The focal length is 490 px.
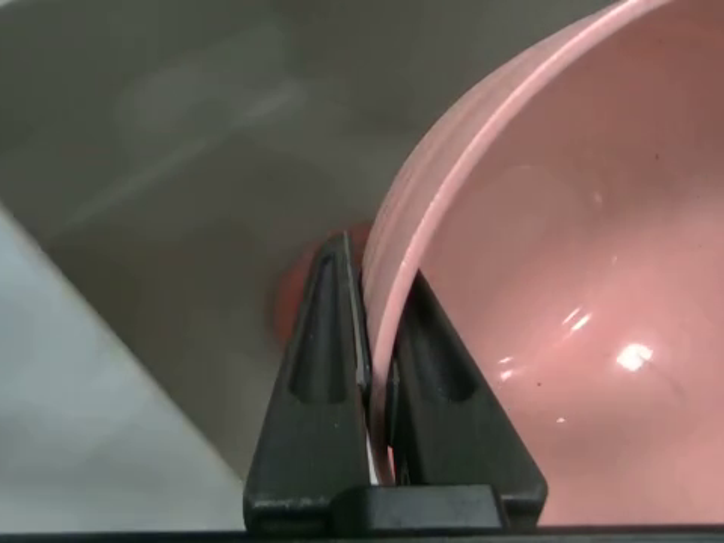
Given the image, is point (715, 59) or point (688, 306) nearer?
point (715, 59)

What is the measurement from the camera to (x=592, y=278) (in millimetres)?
164

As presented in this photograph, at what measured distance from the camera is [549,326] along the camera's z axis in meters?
0.17

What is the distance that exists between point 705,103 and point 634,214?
38mm

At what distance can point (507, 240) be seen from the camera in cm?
15.1

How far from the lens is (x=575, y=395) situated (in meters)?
0.16

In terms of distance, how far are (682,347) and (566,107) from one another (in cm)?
8.9

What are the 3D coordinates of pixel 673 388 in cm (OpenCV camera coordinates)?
(9.8, 3.7, 16.2)

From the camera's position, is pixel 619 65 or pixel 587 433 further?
pixel 587 433

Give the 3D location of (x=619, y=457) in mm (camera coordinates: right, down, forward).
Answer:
(79, 58, 158)

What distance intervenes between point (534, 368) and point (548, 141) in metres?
0.07

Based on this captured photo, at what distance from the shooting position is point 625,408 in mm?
163

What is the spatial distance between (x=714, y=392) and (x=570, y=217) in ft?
0.23

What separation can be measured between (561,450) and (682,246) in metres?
0.07

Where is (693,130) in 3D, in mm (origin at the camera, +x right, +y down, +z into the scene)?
(87, -37, 137)

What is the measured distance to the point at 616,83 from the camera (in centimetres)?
12.4

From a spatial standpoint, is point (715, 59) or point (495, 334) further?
point (495, 334)

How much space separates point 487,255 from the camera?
0.490ft

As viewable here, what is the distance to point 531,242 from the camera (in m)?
0.15

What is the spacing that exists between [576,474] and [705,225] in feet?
0.28

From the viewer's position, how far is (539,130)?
0.439ft
